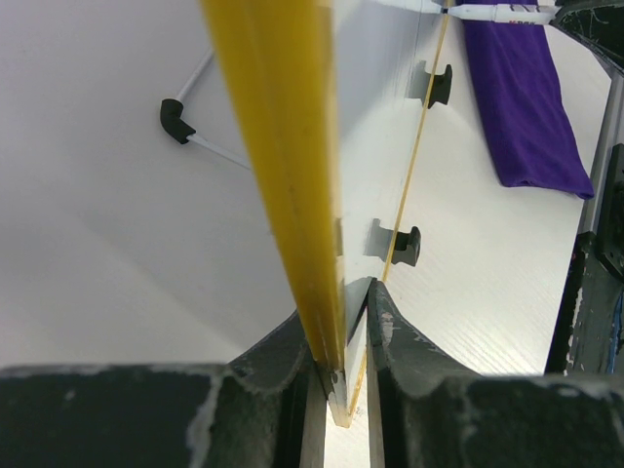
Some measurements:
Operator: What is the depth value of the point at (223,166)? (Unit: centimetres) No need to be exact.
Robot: It's 24 cm away.
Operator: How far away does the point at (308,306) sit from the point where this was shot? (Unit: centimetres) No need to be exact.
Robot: It's about 8 cm away.
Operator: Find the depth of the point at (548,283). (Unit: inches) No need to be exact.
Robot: Approximately 14 in.
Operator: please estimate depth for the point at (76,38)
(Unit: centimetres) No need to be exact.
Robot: Somewhere near 23 cm.
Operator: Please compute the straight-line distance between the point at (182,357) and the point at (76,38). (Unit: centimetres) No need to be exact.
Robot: Somewhere around 17 cm.
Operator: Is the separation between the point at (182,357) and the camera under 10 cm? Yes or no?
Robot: no
